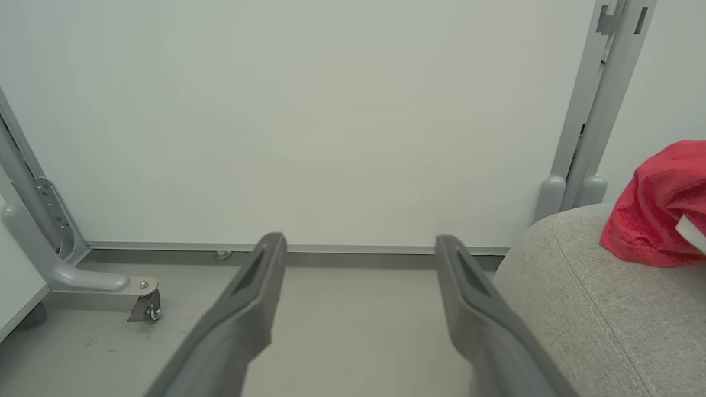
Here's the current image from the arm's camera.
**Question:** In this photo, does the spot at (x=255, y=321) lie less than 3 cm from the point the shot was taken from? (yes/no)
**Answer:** No.

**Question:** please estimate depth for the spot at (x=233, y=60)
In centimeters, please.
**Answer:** Approximately 58.3 cm.

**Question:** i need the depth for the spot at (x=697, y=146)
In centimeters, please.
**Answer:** I'd estimate 26.2 cm.

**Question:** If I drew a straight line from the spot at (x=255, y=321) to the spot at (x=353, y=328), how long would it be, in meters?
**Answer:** ~0.632 m

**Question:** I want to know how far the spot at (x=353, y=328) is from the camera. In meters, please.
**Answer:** 0.677 m from the camera.

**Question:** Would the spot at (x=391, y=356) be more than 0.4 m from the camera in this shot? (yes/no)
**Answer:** Yes.

